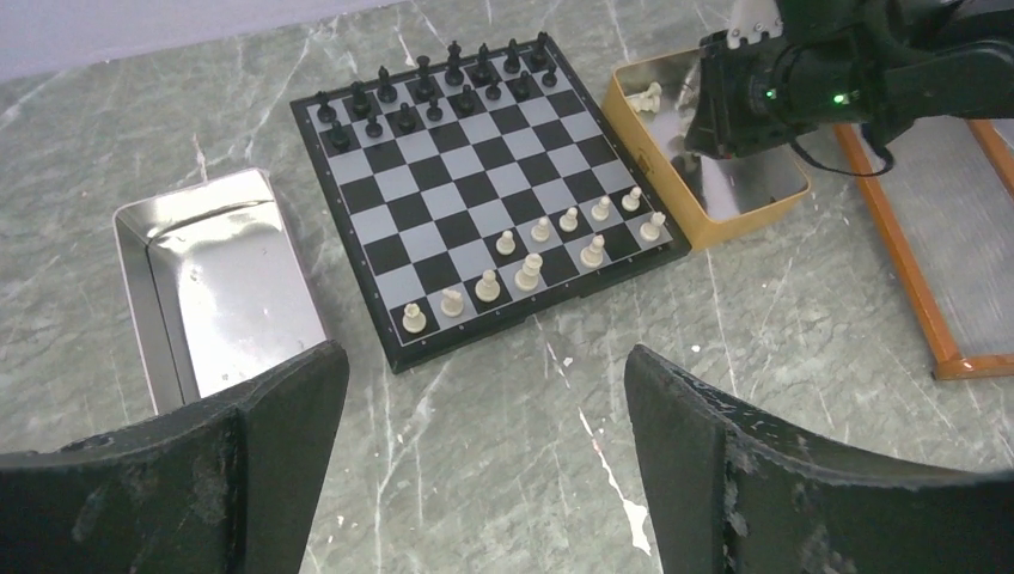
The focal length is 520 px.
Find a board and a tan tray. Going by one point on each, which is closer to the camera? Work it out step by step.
Board: pixel (441, 184), depth ≈ 46.4 cm
Tan tray: pixel (941, 214), depth ≈ 52.2 cm
Comparison: 46.4 < 52.2
Answer: board
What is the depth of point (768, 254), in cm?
48.7
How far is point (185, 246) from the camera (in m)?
0.433
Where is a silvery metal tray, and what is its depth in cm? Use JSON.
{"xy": [223, 310], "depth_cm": 41.3}
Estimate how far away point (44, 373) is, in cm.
38.1
